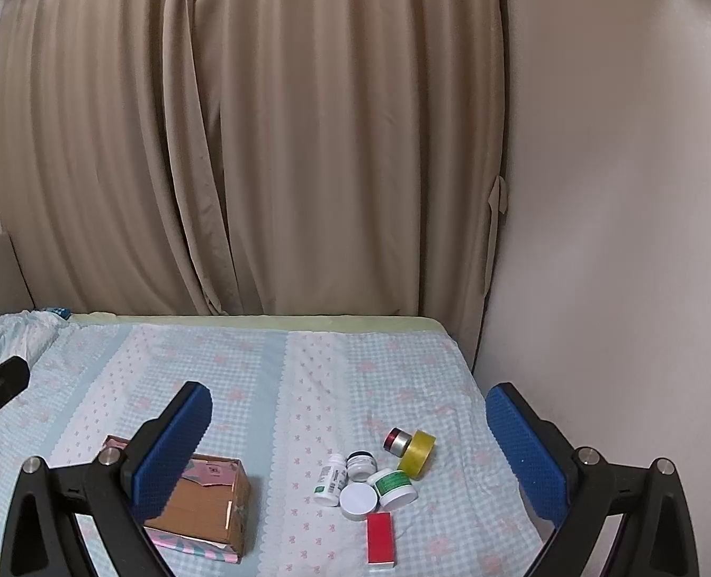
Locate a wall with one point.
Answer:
(637,195)

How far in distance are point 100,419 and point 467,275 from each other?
1.212 metres

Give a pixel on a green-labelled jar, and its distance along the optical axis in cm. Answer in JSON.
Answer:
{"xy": [396, 486], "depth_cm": 50.9}

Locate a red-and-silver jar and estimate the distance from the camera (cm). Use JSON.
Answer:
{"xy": [397, 440], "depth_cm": 61.1}

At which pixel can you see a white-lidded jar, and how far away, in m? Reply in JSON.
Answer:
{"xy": [359, 502], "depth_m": 0.501}

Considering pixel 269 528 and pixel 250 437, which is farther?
pixel 250 437

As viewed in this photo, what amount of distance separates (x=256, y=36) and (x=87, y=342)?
3.790 ft

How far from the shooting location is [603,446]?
467mm

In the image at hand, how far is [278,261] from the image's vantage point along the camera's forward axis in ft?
3.413

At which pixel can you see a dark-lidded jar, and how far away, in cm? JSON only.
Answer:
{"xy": [360, 464], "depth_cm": 56.9}

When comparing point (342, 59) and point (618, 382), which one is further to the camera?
point (342, 59)

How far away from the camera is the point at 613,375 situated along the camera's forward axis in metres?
0.482

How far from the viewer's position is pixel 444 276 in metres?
1.087

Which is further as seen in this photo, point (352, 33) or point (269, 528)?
point (352, 33)

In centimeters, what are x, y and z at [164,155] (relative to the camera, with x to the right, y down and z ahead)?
(-59.6, -42.3, 83.2)

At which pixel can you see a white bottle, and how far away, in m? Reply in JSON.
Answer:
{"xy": [330, 479], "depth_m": 0.552}

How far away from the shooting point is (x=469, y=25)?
69.3 cm

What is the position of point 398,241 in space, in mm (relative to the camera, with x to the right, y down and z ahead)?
(138, -149, 1018)

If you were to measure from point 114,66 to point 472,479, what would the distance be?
58.55 inches

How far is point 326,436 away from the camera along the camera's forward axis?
66.7 centimetres

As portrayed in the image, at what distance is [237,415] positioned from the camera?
0.699m

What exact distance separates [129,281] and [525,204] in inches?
54.40

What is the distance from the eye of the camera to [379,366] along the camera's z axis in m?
0.866
